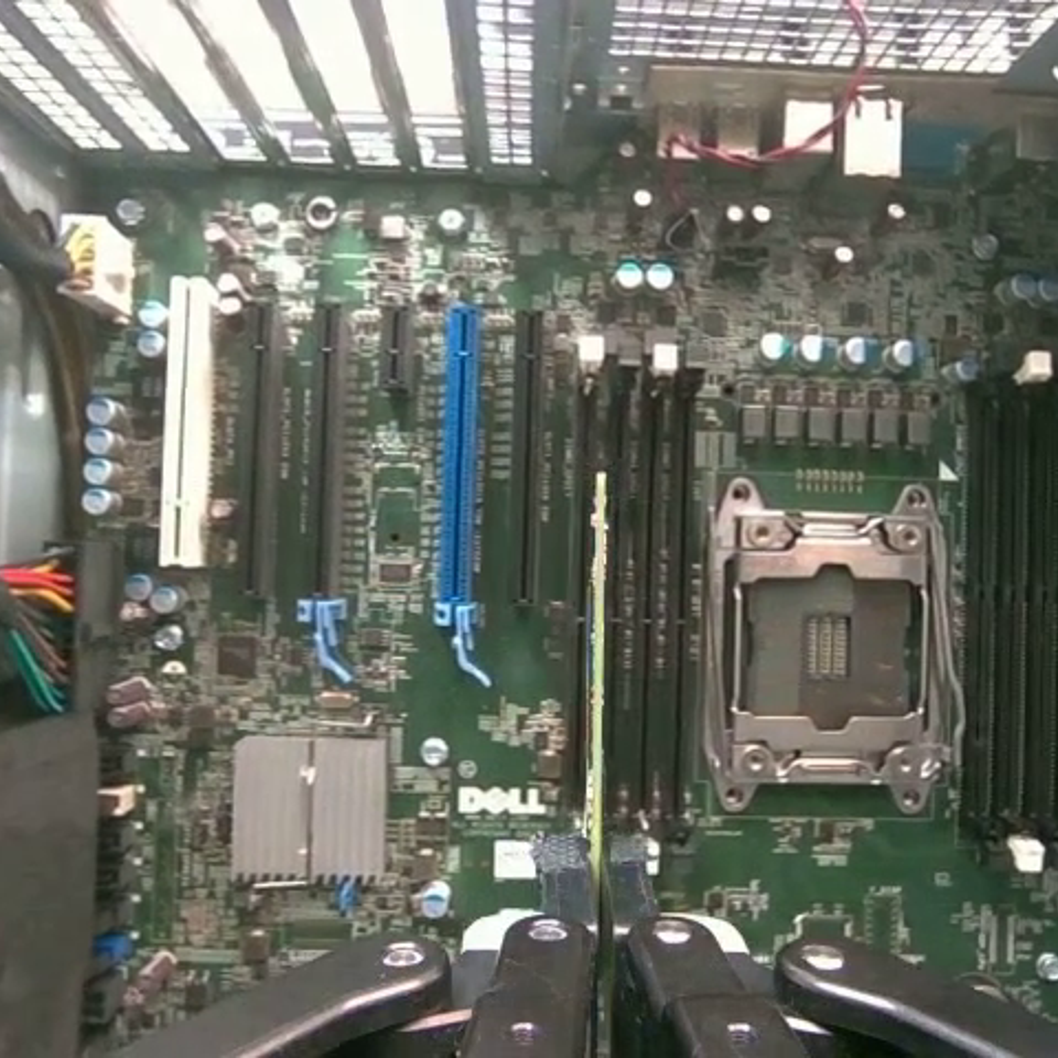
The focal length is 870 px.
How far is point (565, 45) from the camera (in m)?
0.20
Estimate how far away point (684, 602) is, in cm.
26.9
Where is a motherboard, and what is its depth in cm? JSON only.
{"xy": [382, 397], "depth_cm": 27.1}
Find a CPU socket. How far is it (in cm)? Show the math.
Pixel: (827, 640)
Opposite edges: (828, 782), (831, 511)
Size in pixels = sqrt((831 - 828)^2 + (782 - 511)^2) = 271 px
Actual size: about 8.4 cm
Depth = focal length * actual size / size in pixels = 870 * 8.4 / 271 = 27.0 cm
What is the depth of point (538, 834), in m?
0.27
